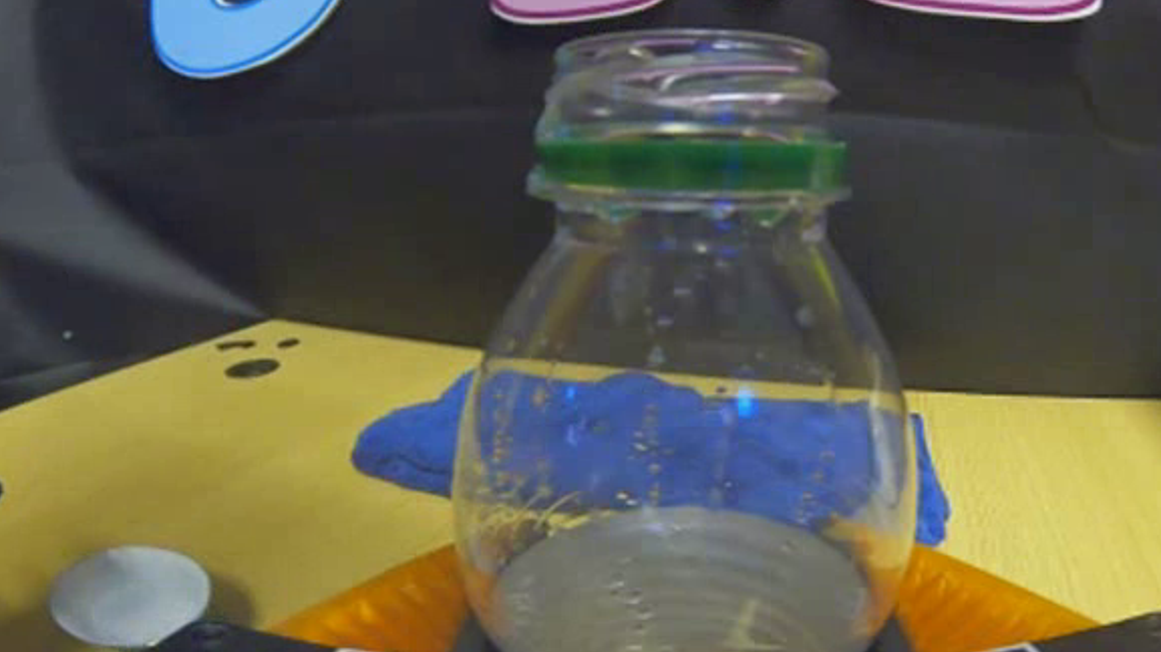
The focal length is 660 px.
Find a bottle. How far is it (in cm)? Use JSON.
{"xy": [687, 445], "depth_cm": 7.7}
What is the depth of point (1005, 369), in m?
0.466
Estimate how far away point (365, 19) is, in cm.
43.5
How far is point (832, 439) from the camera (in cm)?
8.0
